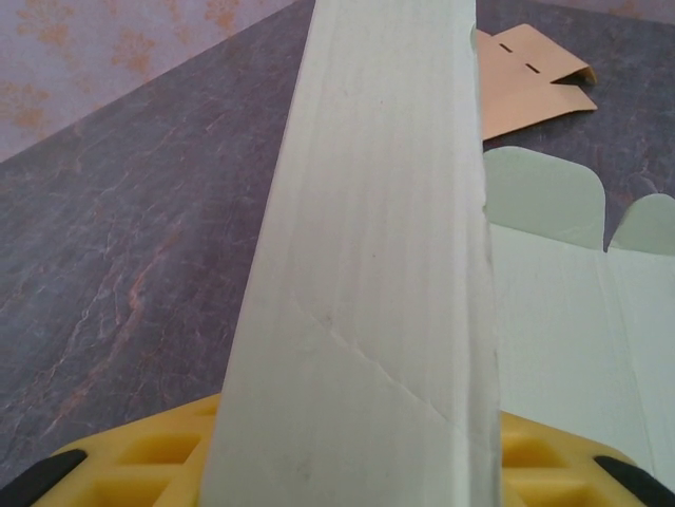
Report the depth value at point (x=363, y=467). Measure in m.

0.052 m

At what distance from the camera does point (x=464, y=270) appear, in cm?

6.2 cm

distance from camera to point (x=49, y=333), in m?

0.299 m

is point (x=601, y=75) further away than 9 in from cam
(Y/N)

Y

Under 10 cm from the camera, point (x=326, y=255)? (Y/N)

Y

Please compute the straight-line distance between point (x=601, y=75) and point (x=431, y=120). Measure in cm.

50.2 cm

